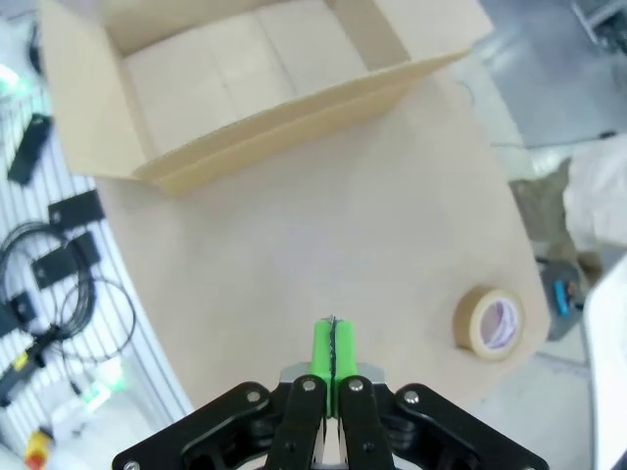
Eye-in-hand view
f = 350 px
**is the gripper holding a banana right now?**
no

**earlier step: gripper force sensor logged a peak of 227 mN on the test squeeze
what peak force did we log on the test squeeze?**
227 mN

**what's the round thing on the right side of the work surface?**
a roll of tape

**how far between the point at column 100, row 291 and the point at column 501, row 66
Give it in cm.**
Roughly 215.7 centimeters

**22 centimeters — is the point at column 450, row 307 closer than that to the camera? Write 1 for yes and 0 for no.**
0

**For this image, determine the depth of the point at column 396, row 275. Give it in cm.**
Roughly 49.5 centimeters

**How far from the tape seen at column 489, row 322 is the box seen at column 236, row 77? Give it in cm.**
Roughly 52.1 centimeters

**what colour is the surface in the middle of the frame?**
light beige / tan

